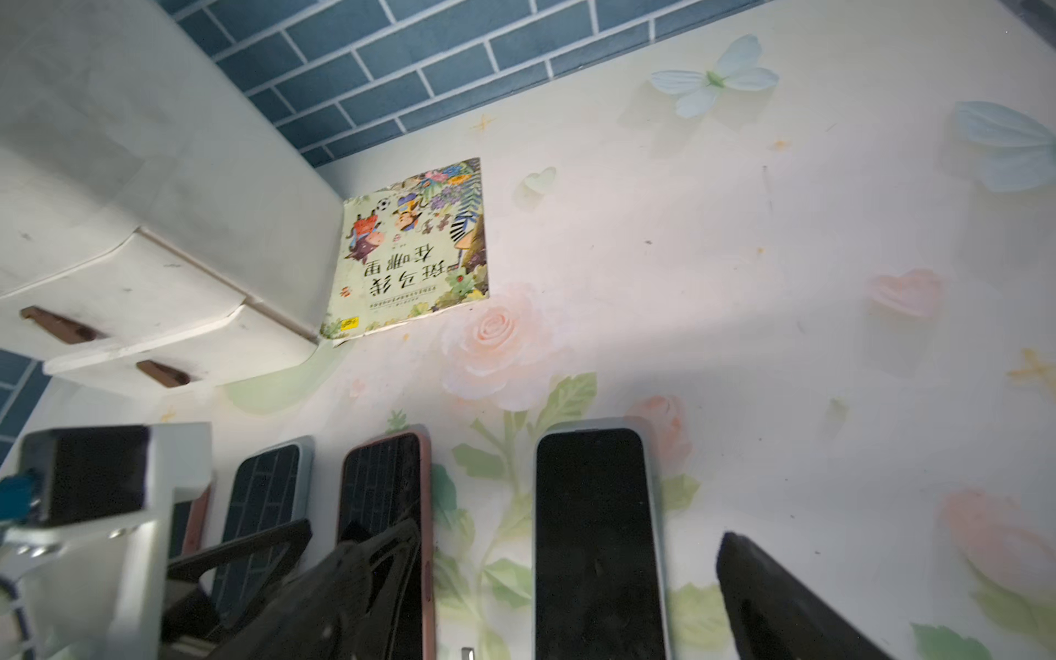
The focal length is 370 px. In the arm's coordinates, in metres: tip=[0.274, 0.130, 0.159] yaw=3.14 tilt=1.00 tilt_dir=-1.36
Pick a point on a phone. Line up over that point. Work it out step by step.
Phone: at (599, 585)
Going straight down, the gripper lands at: (612, 558)
Offset right in the picture ≈ -0.008 m
Offset up in the picture ≈ -0.013 m
Picture right, in the arm's axes = (cos(yaw), sin(yaw)) = (cos(3.14), sin(3.14)) = (-1.000, 0.002)
Picture up, in the arm's axes = (-sin(yaw), cos(yaw)) = (-0.002, -1.000)
Move = offset right * picture right + offset up * picture up = -0.008 * (-1.000, 0.002) + (-0.013) * (-0.002, -1.000) = (0.008, 0.013) m
Goal = tip + move = (0.274, 0.130) + (0.008, 0.013) = (0.282, 0.143) m
Distance to move = sqrt(0.008^2 + 0.013^2) = 0.015 m
Lined up to begin with (within 0.02 m)? 0.015 < 0.02, so yes
